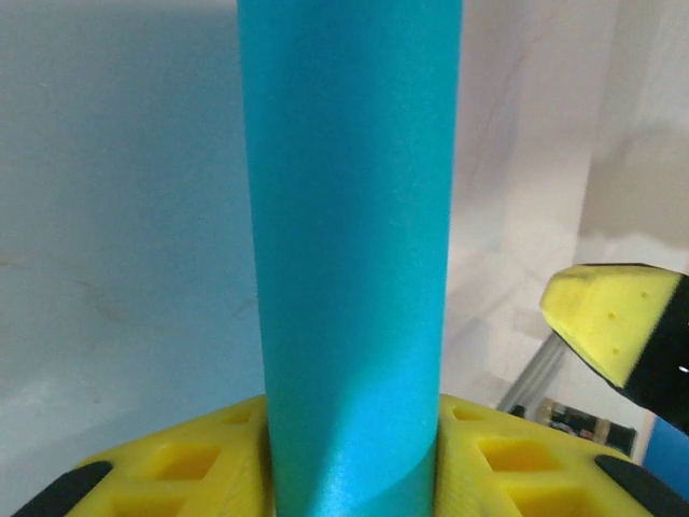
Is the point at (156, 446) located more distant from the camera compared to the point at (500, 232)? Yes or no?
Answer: No.
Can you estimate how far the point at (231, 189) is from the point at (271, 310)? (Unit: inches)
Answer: 2.9 inches.
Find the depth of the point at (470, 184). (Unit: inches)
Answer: 9.8 inches.
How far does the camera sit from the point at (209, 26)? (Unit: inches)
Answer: 4.3 inches.
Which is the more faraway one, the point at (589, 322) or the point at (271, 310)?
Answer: The point at (589, 322).
